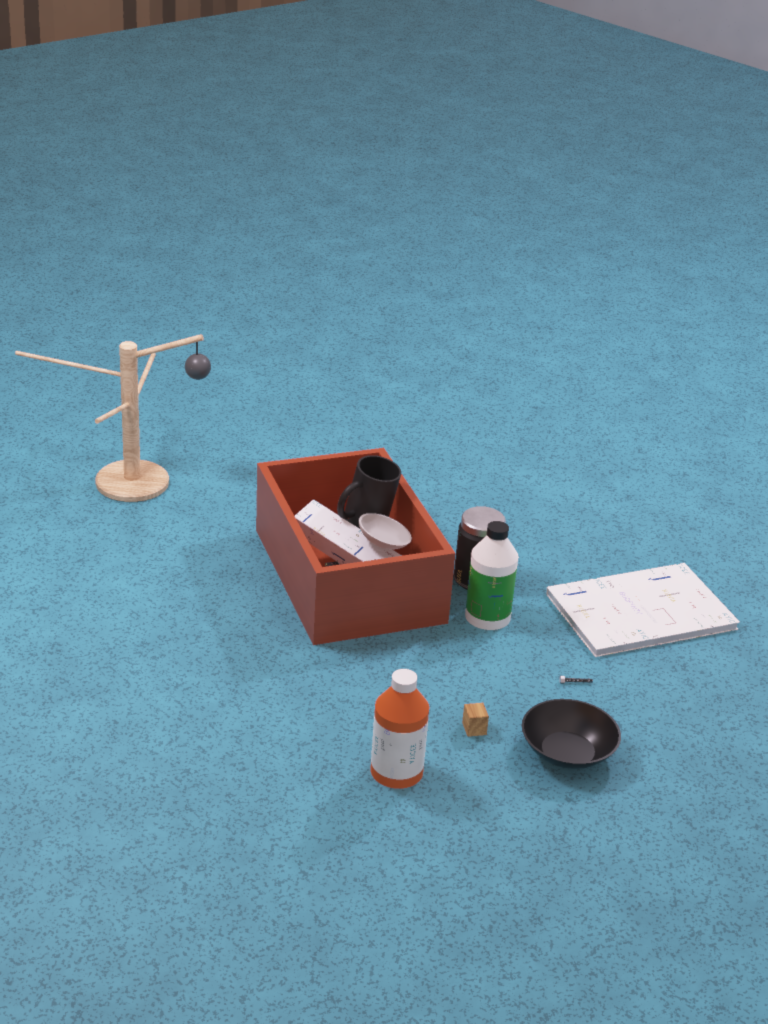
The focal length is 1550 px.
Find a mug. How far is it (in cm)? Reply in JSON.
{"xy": [370, 489], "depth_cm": 221.5}
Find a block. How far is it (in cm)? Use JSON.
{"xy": [475, 719], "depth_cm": 197.6}
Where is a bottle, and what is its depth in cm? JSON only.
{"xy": [492, 579], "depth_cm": 214.4}
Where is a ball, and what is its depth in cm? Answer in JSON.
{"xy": [197, 366], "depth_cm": 232.0}
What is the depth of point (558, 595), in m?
2.249
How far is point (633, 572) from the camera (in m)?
2.312
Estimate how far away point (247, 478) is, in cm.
250.2
